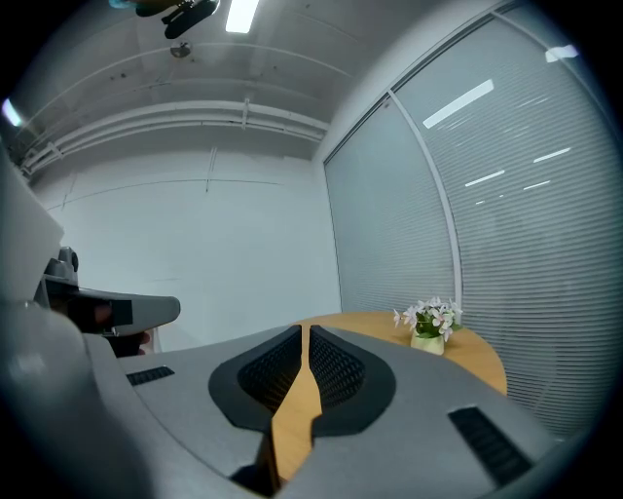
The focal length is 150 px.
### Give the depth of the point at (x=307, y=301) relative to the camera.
4.9 ft

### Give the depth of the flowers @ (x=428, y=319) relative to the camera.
1.2 ft

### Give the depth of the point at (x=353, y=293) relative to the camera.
4.2 ft

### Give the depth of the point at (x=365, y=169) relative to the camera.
3.6 ft

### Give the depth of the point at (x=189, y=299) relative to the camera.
3.4 ft

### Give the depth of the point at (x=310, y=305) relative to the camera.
4.9 ft

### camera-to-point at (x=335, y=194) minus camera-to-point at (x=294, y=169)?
-0.8 ft

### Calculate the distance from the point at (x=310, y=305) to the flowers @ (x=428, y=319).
4.1 ft

